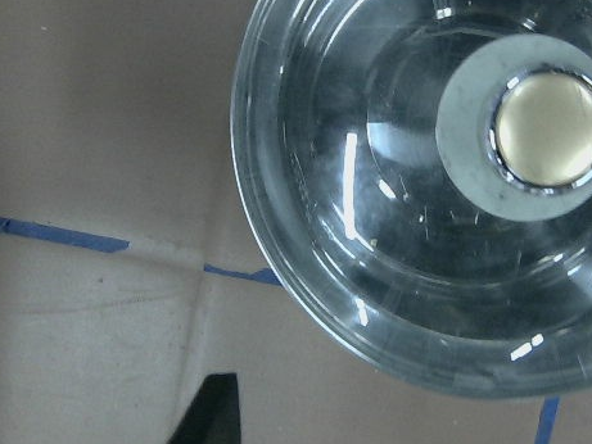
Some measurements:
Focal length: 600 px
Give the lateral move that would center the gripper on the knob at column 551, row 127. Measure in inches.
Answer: 1.9 inches right.
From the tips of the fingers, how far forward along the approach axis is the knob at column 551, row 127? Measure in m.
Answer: Estimated 0.044 metres.
